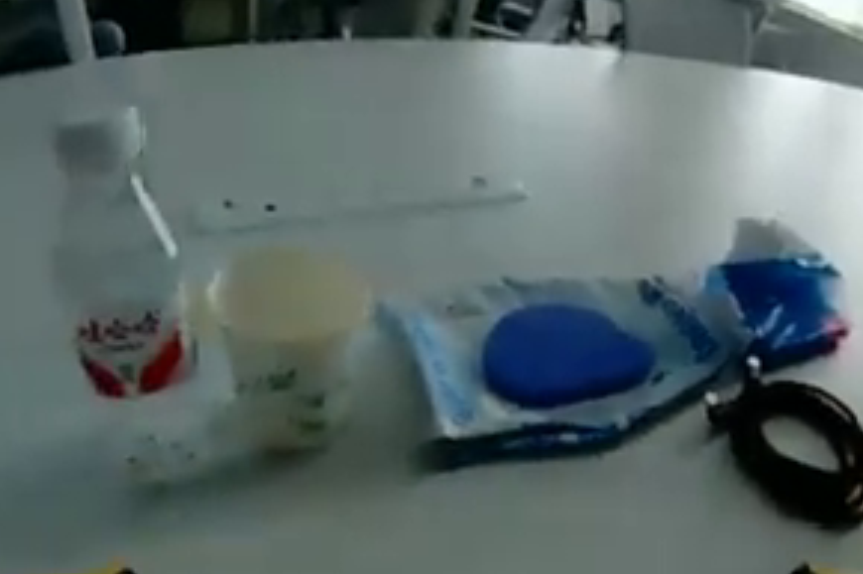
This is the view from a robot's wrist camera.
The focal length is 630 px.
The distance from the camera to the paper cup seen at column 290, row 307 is 281 mm.
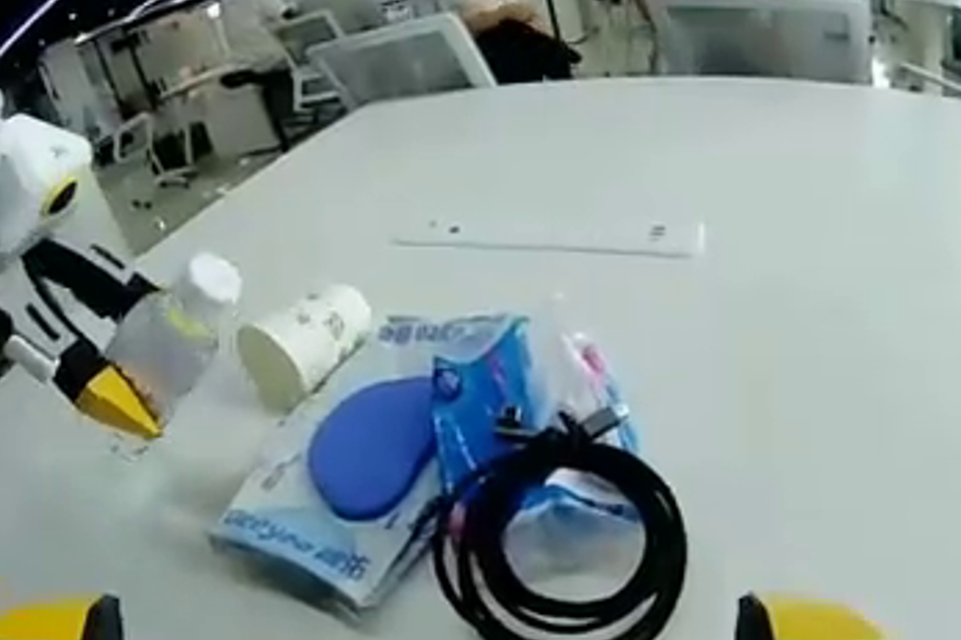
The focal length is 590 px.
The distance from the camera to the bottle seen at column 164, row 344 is 288 mm.
